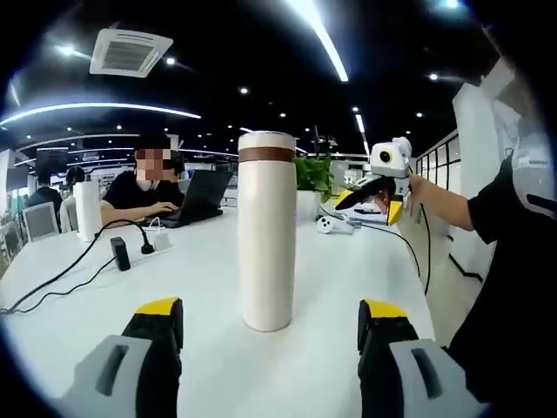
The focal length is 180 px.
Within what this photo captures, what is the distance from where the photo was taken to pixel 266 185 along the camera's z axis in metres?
0.158

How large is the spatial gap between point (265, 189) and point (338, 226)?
1.544 ft

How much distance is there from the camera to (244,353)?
145mm

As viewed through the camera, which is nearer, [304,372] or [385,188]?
[304,372]

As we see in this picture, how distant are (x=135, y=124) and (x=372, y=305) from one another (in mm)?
5416

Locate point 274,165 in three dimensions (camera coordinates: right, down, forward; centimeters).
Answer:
(-0.4, -4.3, 15.6)

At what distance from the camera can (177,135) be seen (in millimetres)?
4315

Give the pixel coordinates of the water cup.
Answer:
[266, 231]

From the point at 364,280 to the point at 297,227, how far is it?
393mm

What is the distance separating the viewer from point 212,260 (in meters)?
0.366

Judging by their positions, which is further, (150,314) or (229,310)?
(229,310)

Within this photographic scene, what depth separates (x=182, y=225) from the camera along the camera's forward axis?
64.2 cm

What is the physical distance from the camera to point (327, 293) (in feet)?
0.838

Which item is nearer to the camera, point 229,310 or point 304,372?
point 304,372

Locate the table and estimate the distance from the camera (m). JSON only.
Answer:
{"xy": [200, 287], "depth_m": 0.261}

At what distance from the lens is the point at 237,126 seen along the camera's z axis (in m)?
4.412

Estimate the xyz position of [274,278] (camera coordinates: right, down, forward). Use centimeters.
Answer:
(-0.5, 6.2, 17.2)

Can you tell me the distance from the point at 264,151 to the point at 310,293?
21.2 cm

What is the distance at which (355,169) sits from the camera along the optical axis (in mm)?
4545
